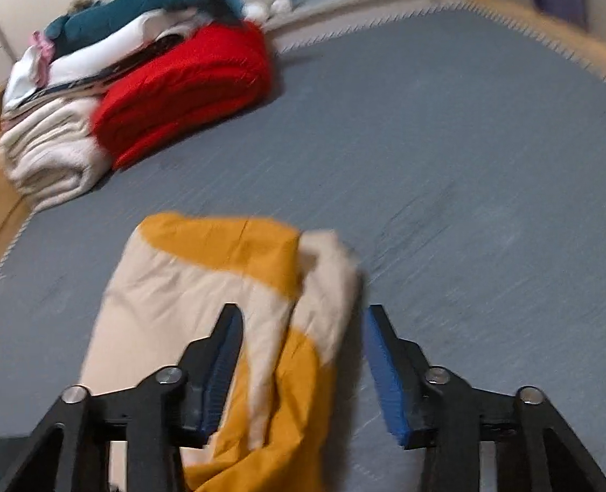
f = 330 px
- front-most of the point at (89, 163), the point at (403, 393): the point at (403, 393)
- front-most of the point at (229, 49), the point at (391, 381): the point at (391, 381)
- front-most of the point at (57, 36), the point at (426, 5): the point at (57, 36)
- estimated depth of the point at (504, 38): 68.3 centimeters
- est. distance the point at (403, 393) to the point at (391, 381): 0.7 centimeters
